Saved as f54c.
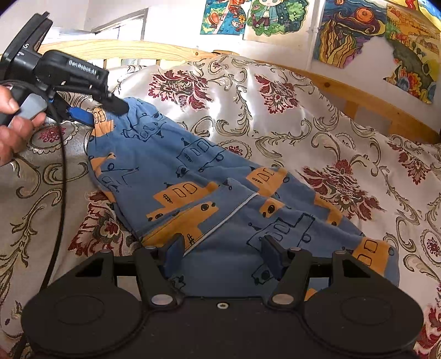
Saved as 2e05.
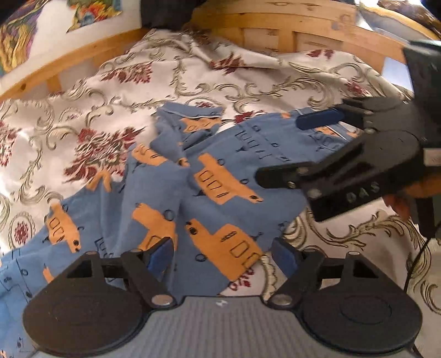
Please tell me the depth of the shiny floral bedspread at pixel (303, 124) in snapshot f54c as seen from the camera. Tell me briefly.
Around 423 millimeters.

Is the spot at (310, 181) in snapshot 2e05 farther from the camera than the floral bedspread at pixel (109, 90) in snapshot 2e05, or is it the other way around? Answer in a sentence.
The floral bedspread at pixel (109, 90) in snapshot 2e05 is further away.

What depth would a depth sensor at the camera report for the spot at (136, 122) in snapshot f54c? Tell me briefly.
278 millimeters.

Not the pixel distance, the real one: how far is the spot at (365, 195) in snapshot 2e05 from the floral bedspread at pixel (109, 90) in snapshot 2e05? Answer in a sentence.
The distance is about 512 millimeters.

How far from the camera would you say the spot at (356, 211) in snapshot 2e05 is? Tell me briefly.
Looks like 199 millimeters.

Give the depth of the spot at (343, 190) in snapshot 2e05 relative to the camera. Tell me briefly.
Looks like 94 millimeters.

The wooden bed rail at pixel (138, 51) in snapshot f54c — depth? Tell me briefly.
Maybe 442 millimeters.

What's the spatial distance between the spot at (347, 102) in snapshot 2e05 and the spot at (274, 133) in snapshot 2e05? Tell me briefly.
Roughly 125 millimeters.

